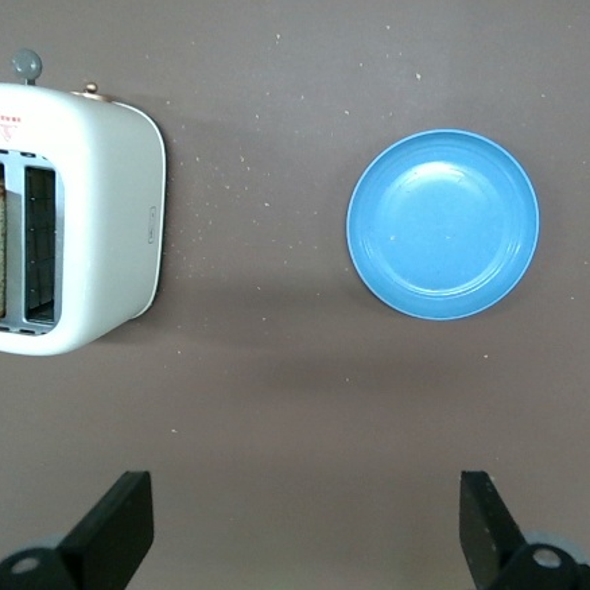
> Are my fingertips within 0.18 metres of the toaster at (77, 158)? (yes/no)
No
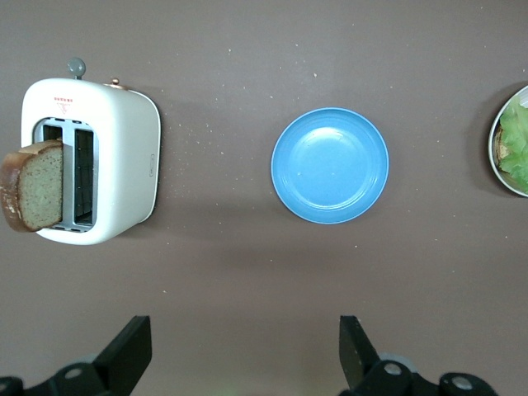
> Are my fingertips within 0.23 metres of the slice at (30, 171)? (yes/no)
No
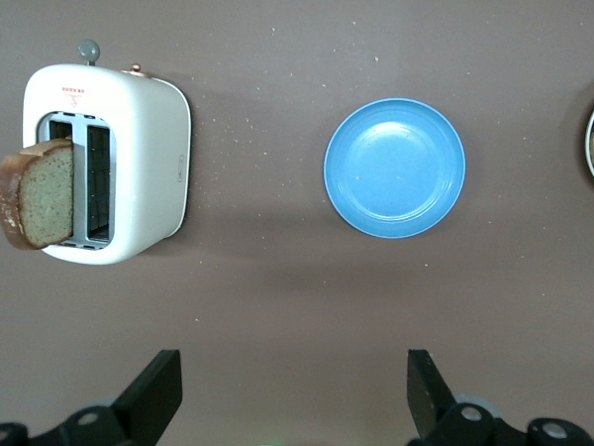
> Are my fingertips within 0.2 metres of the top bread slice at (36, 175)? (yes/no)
No
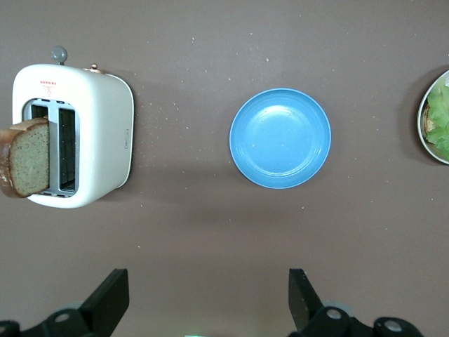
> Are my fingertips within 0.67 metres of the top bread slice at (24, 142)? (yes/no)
Yes
